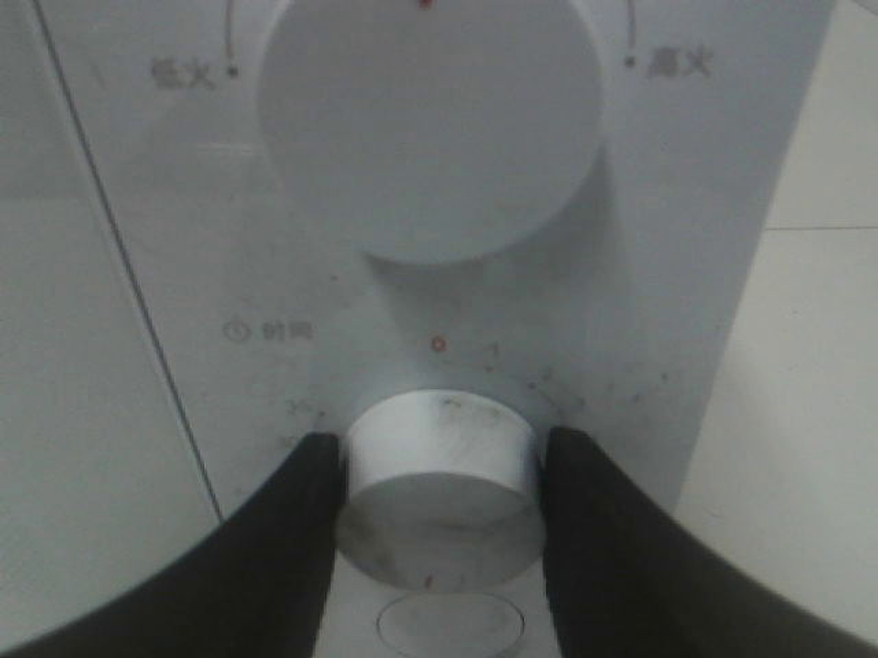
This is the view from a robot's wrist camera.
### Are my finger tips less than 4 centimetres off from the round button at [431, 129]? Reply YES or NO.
NO

